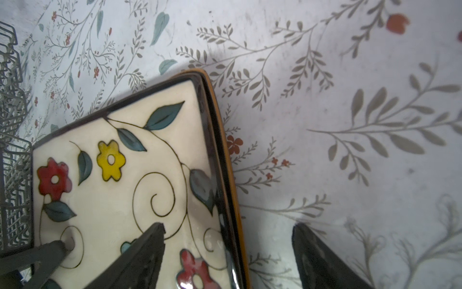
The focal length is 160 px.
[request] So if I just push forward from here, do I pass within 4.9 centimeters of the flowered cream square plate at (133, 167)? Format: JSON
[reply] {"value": false}
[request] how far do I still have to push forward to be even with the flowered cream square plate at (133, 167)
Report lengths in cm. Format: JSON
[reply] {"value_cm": 4.2}
